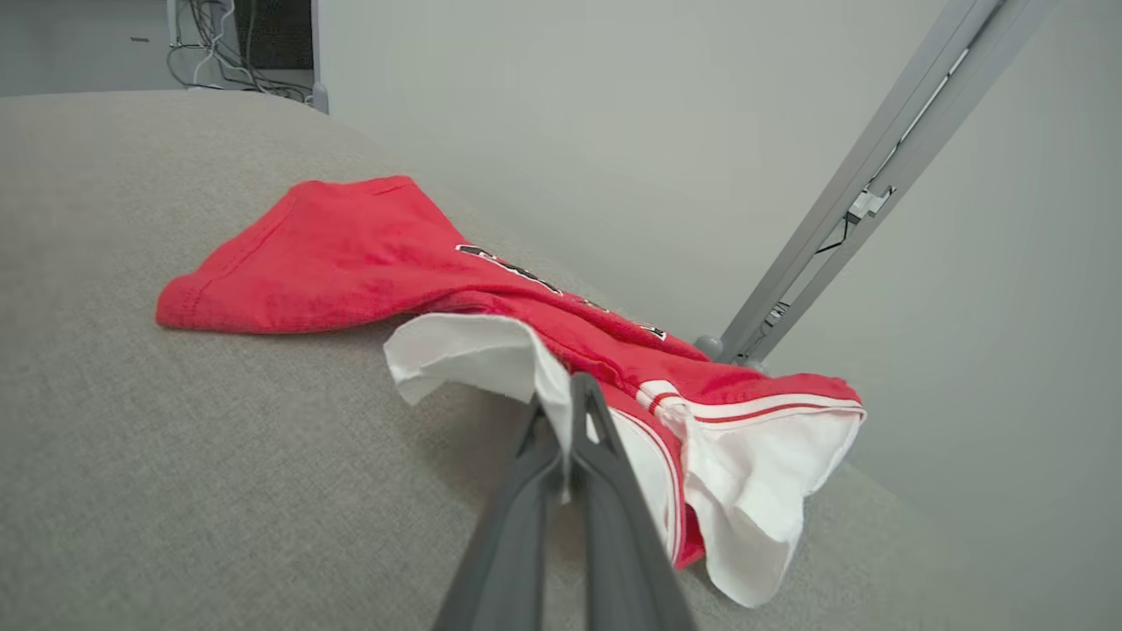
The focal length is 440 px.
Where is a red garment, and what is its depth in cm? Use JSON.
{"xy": [356, 255], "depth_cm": 26.8}
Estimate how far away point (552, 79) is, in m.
0.622
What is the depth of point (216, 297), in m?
0.222
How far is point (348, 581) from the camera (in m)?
0.160
